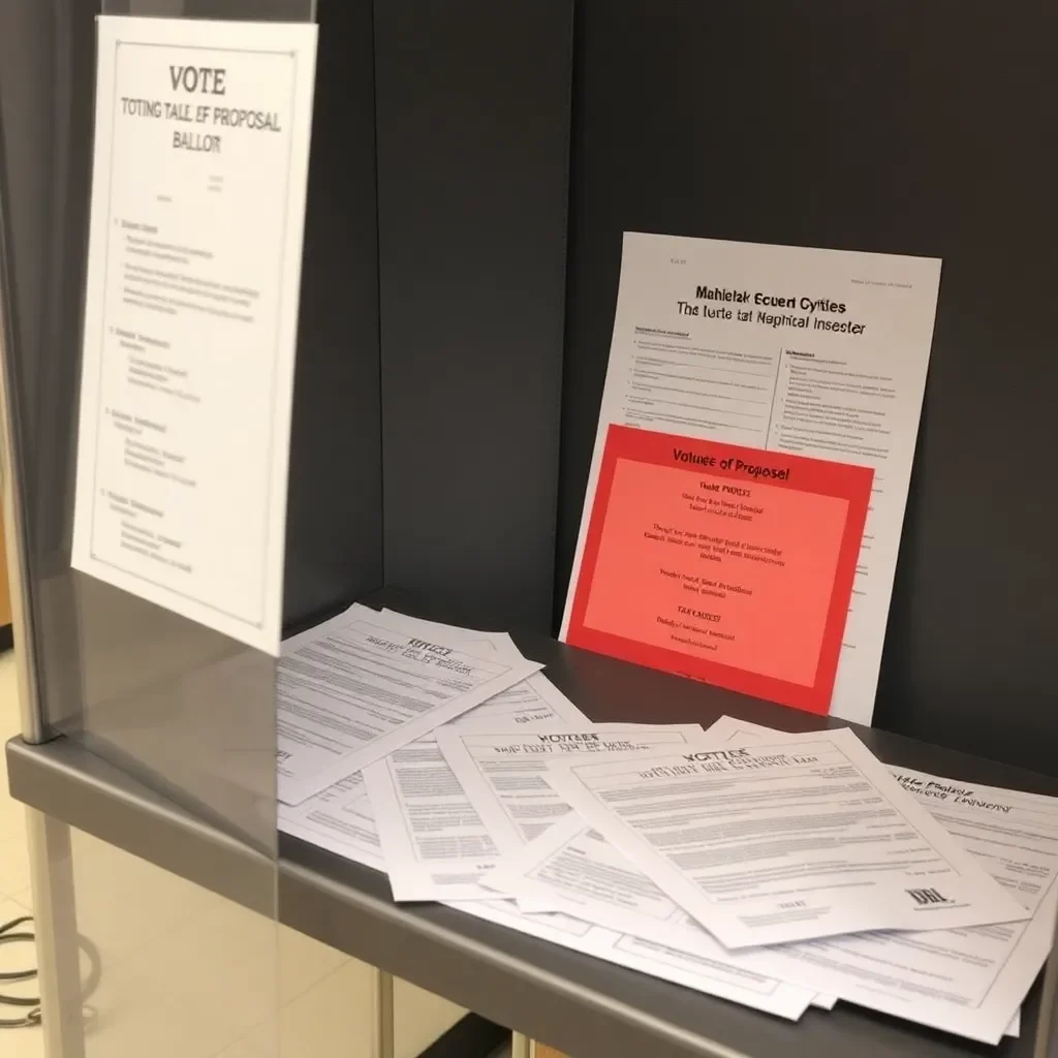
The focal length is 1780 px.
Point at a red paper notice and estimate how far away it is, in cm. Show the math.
Pixel: (720, 564)
Endpoints: (589, 522), (847, 602)
Size in the image = √((847 − 589)² + (602 − 522)²) = 270 px
Real size ≈ 16.7 cm
Distance = focal length × real size / size in the image = 1780 × 16.7 / 270 = 110.1 cm
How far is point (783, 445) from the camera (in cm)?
108.6
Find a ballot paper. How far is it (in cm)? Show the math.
Pixel: (778, 393)
Endpoints: (718, 240), (871, 710)
Size in the image = √((871 − 718)² + (710 − 240)²) = 494 px
Real size ≈ 29.9 cm
Distance = focal length × real size / size in the image = 1780 × 29.9 / 494 = 107.7 cm
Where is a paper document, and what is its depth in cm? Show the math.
Pixel: (193, 312)
Endpoints: (183, 614), (205, 21)
Size in the image = √((205 − 183)² + (614 − 21)²) = 593 px
Real size ≈ 28.0 cm
Distance = focal length × real size / size in the image = 1780 × 28.0 / 593 = 84.0 cm
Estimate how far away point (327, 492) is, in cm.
119.4
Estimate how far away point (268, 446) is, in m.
0.821
